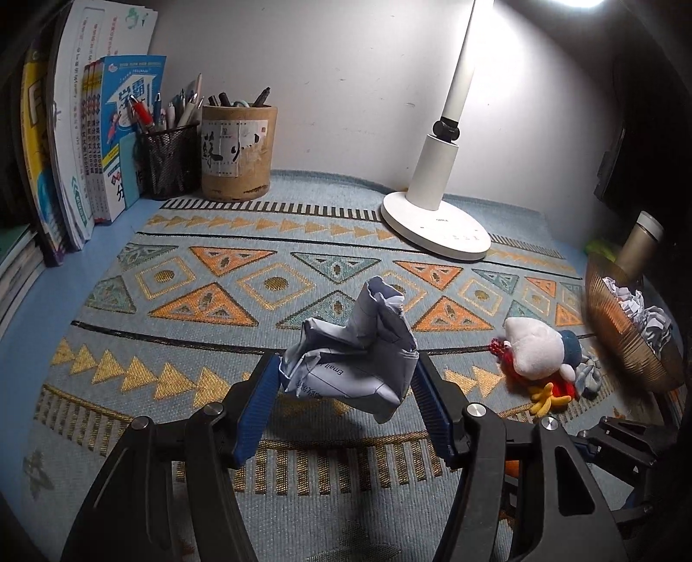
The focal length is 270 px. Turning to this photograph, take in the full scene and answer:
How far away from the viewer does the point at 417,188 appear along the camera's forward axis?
1.087 ft

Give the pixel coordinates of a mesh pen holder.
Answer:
(169, 160)

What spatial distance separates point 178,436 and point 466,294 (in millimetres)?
254

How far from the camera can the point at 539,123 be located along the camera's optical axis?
31.5 cm

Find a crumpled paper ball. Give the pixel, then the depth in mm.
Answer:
[353,357], 117 mm

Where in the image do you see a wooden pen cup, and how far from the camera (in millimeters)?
[238,151], 257 millimeters

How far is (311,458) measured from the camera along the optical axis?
4.55 inches

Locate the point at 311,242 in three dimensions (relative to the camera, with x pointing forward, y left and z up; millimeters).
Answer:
(259, 32, 46)

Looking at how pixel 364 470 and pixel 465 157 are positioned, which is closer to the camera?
pixel 364 470

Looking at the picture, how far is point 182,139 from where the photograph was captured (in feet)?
0.841

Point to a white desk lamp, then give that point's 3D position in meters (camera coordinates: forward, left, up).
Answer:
[437, 225], at (0.310, -0.117, 0.078)

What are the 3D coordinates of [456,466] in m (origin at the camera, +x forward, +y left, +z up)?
(0.061, -0.034, -0.053)

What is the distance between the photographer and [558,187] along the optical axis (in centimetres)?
40.2

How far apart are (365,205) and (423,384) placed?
0.291 meters

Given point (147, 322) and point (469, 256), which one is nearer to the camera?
point (147, 322)

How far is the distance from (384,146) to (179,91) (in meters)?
0.323

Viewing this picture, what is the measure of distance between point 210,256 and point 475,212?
424 mm

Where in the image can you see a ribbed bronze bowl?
[623, 337]

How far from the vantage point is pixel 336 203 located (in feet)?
1.107

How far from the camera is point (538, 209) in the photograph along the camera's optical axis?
437mm

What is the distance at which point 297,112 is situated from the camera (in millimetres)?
309

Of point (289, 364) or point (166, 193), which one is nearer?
point (289, 364)
